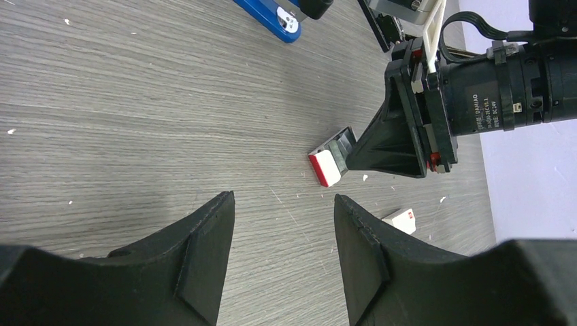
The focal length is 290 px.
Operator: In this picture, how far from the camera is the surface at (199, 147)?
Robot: About 219 millimeters
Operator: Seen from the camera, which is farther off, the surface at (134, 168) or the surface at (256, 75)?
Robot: The surface at (256, 75)
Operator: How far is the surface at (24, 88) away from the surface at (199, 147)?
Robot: About 102 millimeters
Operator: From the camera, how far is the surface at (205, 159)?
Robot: About 220 millimeters
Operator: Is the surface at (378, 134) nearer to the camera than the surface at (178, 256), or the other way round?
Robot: The surface at (178, 256)
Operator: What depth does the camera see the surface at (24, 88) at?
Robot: About 156 millimeters
